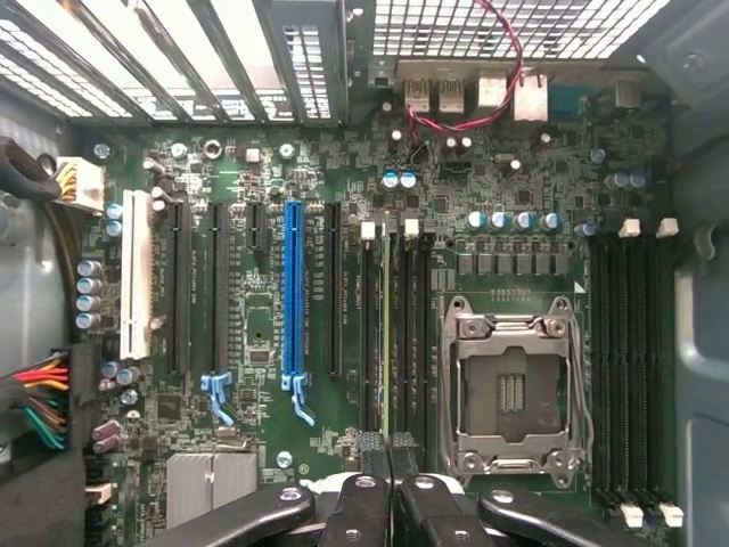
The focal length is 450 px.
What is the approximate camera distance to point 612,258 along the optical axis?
9.54 inches

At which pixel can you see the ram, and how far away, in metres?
[386, 331], 0.238 metres

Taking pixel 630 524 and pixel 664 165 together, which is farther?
pixel 664 165

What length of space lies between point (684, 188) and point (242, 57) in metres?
0.232

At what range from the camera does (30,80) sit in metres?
0.191

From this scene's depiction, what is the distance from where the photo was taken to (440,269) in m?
0.244

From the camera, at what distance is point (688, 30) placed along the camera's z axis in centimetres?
17.5

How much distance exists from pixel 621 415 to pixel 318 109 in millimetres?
227

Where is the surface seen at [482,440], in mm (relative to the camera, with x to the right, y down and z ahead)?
(63, 85, 236)

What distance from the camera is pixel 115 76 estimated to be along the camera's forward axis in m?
0.191

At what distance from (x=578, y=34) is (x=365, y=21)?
0.092 m

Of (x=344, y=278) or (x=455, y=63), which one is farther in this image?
(x=344, y=278)

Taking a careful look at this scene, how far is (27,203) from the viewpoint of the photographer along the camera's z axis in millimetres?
209

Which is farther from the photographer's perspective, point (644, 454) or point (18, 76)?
point (644, 454)

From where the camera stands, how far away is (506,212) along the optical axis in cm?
24.6

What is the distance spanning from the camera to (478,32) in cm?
19.0

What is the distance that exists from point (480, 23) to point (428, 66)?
0.120 feet

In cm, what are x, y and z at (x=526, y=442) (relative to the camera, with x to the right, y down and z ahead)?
(8.7, 8.7, 23.7)
